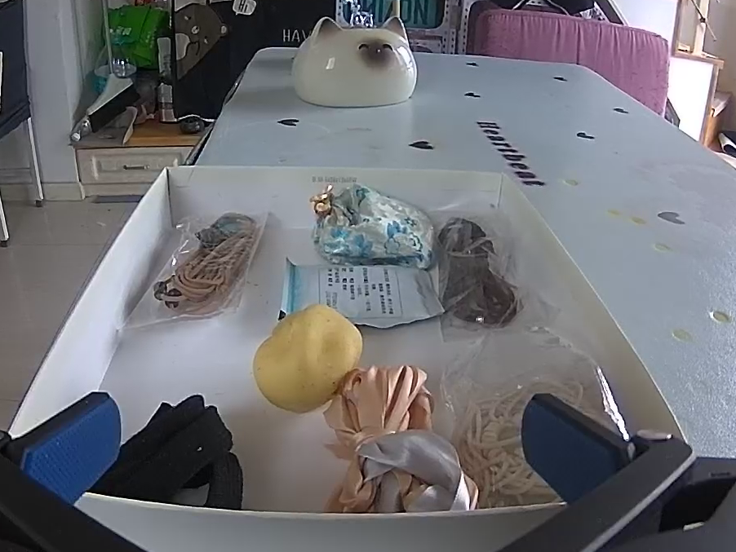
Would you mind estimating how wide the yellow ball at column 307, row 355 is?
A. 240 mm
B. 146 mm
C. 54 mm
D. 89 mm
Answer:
C. 54 mm
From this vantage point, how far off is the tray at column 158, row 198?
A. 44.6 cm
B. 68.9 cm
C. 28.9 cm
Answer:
A. 44.6 cm
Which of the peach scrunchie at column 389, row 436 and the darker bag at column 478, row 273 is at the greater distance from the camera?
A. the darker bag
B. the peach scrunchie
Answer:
A. the darker bag
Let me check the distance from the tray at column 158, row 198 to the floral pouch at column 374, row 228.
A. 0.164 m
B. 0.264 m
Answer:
A. 0.164 m
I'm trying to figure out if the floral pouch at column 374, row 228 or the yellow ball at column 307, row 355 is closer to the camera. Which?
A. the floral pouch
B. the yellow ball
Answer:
B. the yellow ball
